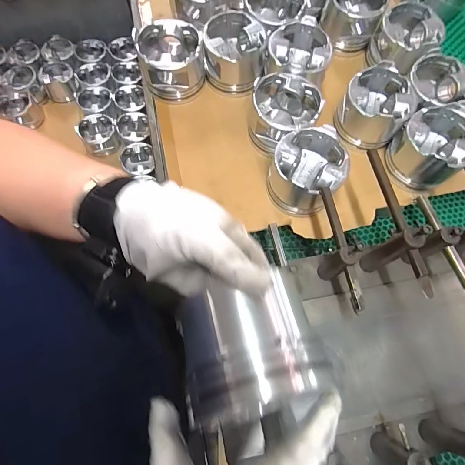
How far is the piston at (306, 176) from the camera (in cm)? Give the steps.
Edge pixels: (308, 127), (308, 215)
Real span ≈ 12.7 cm
Apparent span = 215 − 127 = 88 px
Focal length ≈ 310 px
Distance from the camera = focal length × real span ÷ apparent span = 310 × 12.7 ÷ 88 = 44.7 cm
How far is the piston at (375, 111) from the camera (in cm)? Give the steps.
Edge pixels: (402, 75), (345, 142)
Real span ≈ 13.7 cm
Apparent span = √((402 − 345)² + (142 − 75)²) = 88 px
Distance from the camera = focal length × real span ÷ apparent span = 310 × 13.7 ÷ 88 = 48.3 cm
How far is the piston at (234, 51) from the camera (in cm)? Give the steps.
Edge pixels: (234, 10), (234, 94)
Real span ≈ 13.9 cm
Apparent span = 94 − 10 = 84 px
Distance from the camera = focal length × real span ÷ apparent span = 310 × 13.9 ÷ 84 = 51.3 cm
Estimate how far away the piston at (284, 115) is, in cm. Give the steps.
Edge pixels: (272, 73), (272, 154)
Real span ≈ 12.4 cm
Apparent span = 154 − 73 = 81 px
Distance from the camera = focal length × real span ÷ apparent span = 310 × 12.4 ÷ 81 = 47.5 cm
